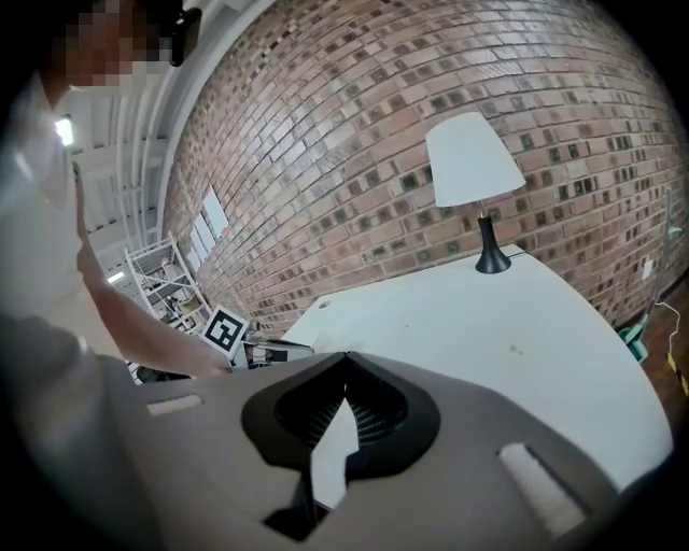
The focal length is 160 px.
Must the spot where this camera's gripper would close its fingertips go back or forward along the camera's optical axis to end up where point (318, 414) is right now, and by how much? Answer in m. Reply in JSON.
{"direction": "back", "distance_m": 0.031}

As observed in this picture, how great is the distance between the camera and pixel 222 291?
4.216 feet

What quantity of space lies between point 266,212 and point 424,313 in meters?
0.762

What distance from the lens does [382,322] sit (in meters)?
0.390

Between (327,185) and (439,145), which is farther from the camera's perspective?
(327,185)

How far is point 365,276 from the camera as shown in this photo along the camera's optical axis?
64.3 cm

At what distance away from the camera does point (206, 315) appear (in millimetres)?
1925

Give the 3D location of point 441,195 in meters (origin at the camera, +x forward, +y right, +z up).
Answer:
(0.311, 0.212, 0.174)

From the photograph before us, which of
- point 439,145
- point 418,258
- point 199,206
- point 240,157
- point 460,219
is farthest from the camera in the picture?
point 199,206

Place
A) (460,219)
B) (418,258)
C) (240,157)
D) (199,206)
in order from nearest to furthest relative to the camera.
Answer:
1. (460,219)
2. (418,258)
3. (240,157)
4. (199,206)

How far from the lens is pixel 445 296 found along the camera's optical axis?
0.357 m

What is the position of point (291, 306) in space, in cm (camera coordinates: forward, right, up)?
(92.1, -32.5, -19.2)

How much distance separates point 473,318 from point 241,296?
1389mm

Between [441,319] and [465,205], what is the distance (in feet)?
1.160

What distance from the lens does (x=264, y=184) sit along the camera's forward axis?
0.637m

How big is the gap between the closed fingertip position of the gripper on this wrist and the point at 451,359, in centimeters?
21.8

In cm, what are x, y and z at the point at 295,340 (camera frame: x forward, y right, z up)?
(49.4, -16.5, -21.8)

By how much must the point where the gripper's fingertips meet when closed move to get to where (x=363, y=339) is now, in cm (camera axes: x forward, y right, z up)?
(25.6, 4.6, -10.1)

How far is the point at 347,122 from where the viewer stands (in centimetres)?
41.7

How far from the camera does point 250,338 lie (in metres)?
0.245

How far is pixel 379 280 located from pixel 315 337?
319 millimetres

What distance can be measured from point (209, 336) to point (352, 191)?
54.8 cm

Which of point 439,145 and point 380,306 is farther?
point 380,306

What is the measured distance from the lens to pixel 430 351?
0.248 metres

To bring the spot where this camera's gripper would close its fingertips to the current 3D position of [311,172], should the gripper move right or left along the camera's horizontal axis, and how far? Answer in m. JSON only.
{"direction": "left", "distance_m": 0.122}

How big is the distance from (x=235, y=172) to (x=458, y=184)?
0.963 meters

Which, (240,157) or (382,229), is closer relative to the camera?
(382,229)
